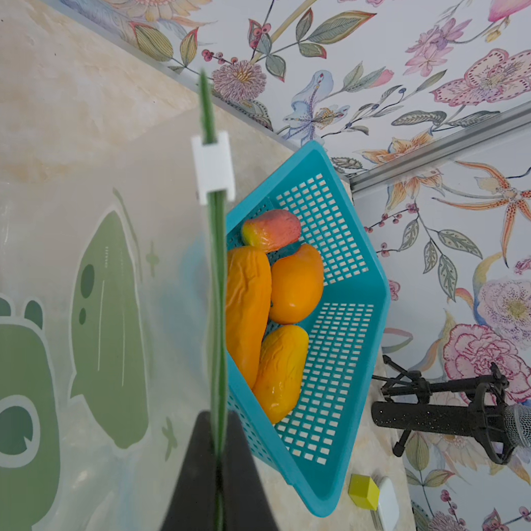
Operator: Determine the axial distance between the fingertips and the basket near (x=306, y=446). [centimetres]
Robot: 17.7 centimetres.
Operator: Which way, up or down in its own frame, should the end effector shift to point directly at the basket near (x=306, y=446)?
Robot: Down.
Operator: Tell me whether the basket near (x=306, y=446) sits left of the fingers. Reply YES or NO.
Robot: NO.
